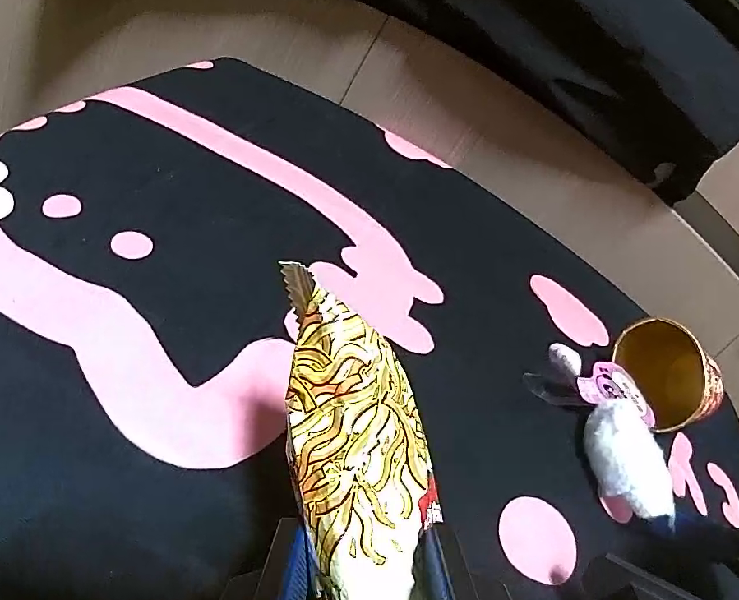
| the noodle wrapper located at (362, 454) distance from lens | 11 cm |
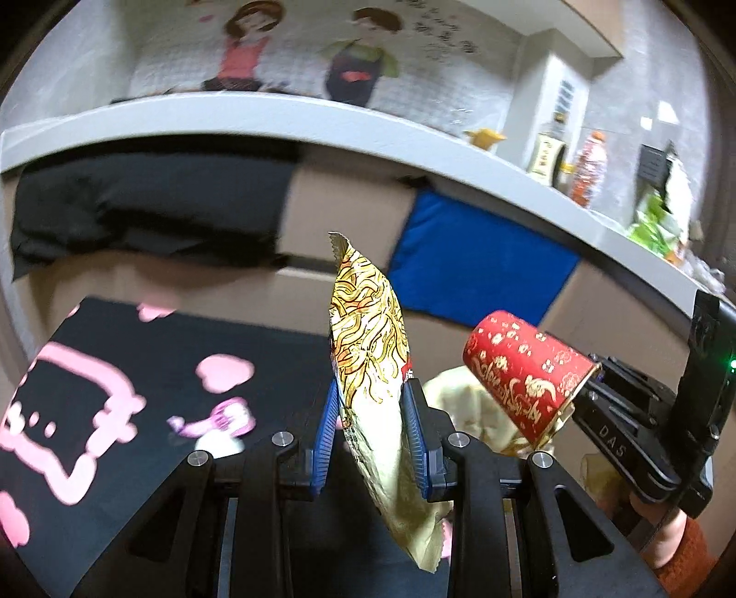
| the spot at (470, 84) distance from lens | 69 cm |
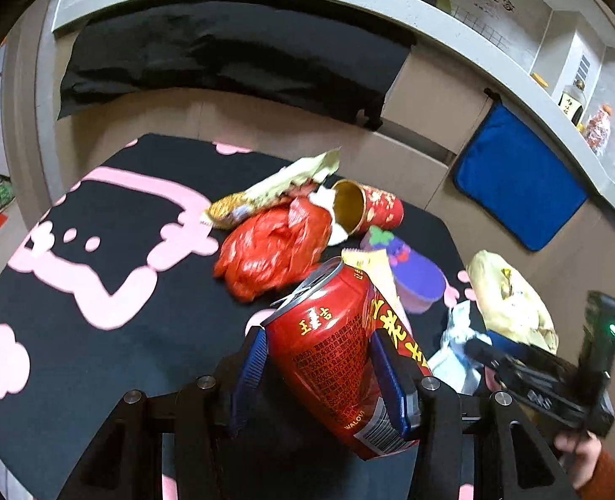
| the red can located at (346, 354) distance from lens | 10 cm |
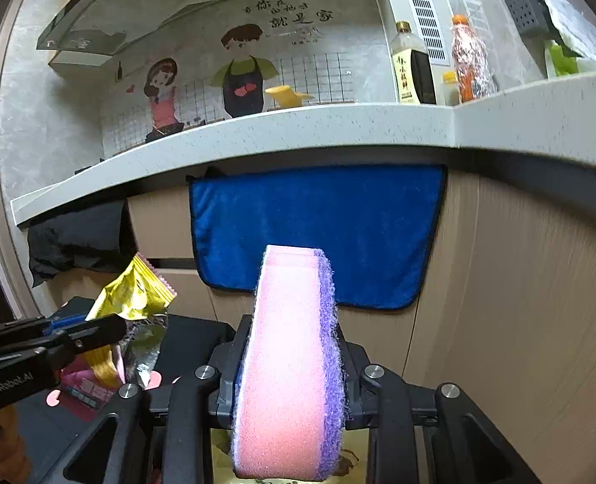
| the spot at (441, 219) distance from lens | 33 cm |
